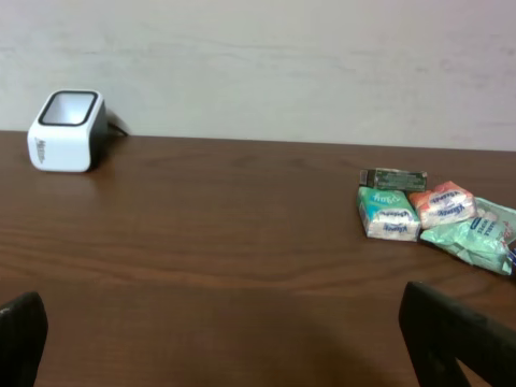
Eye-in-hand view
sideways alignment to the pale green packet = 0.259m right
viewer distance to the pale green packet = 0.346m
